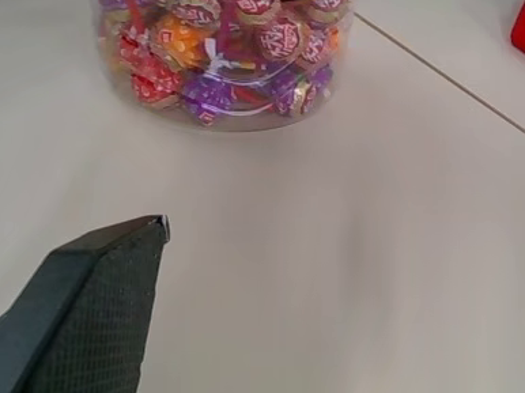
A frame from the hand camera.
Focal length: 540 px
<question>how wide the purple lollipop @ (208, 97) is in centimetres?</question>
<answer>Best guess: 2.2 cm.</answer>
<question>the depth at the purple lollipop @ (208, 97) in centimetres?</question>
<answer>I'd estimate 24.4 cm.</answer>
